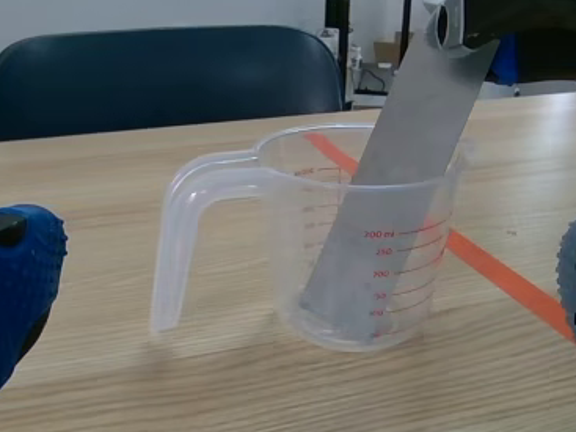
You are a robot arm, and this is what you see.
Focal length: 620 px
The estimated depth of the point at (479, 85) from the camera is 28.7cm.
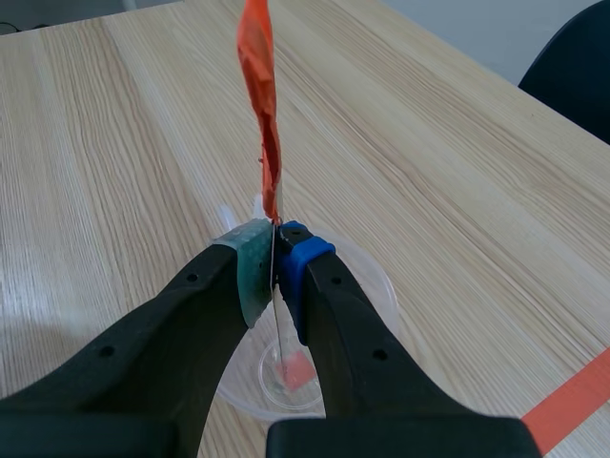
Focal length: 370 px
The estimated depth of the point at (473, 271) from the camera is 28.5cm.
